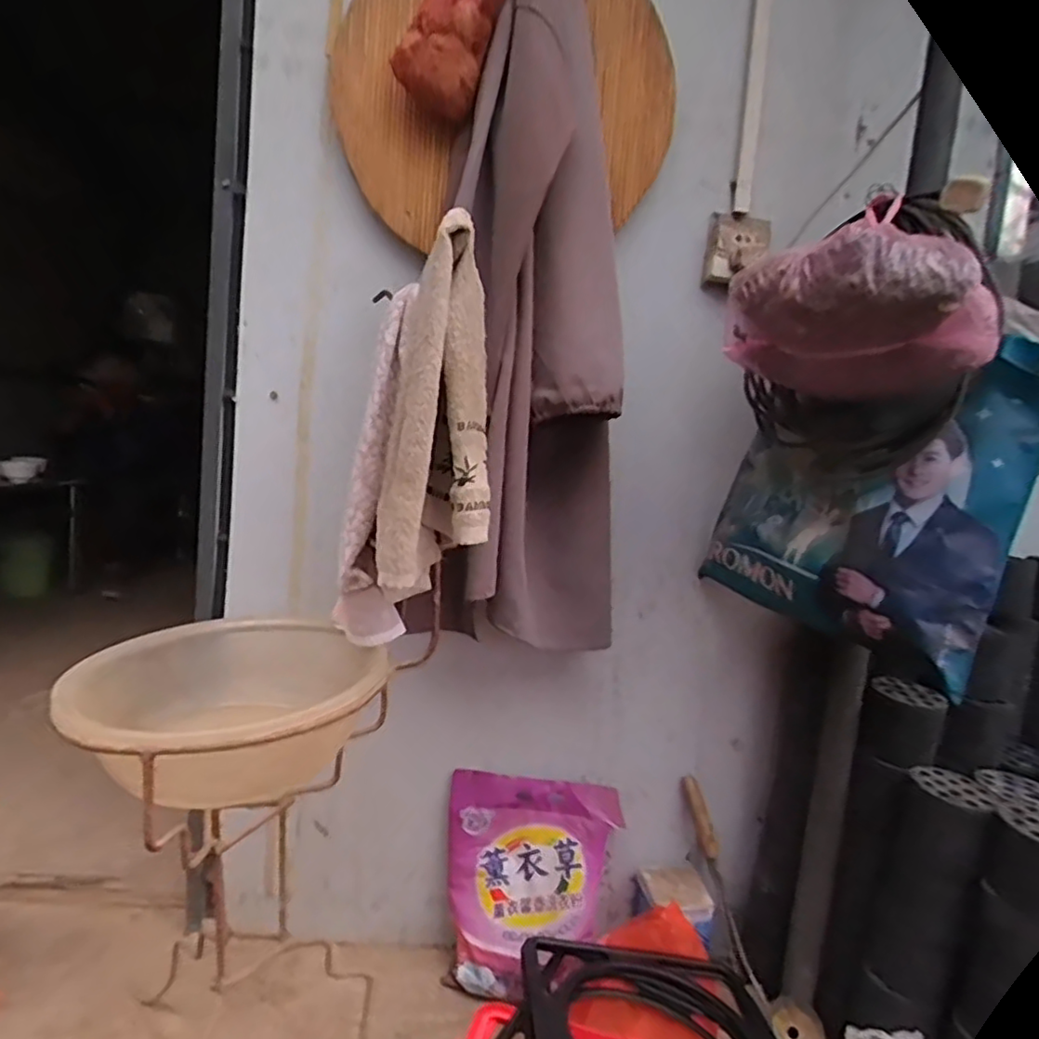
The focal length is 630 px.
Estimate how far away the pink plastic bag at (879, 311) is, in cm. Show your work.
Endpoints: (727, 302), (998, 302)
Actual span ≈ 30.5 cm
Span in pixels = 998 - 727 = 271 px
Distance = focal length × actual span / span in pixels = 630 × 30.5 / 271 = 70.9 cm
